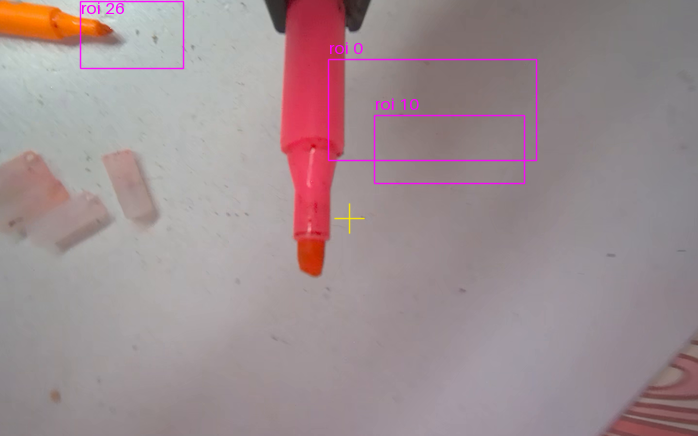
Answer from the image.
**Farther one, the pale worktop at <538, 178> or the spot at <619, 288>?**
spot at <619, 288>

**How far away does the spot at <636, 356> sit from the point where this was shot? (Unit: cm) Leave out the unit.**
34.0

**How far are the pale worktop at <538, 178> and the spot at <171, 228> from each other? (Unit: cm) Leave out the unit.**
26.8

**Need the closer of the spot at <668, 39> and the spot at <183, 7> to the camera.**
spot at <183, 7>

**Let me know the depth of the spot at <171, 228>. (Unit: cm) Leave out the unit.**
19.7

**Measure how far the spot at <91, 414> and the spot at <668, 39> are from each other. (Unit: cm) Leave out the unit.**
49.2

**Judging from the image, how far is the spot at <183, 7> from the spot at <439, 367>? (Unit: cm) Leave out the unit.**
29.9

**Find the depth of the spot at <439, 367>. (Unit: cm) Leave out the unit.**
27.9

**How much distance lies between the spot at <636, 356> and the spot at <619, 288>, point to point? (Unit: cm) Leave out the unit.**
7.5

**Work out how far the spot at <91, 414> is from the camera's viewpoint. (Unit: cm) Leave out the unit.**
21.0

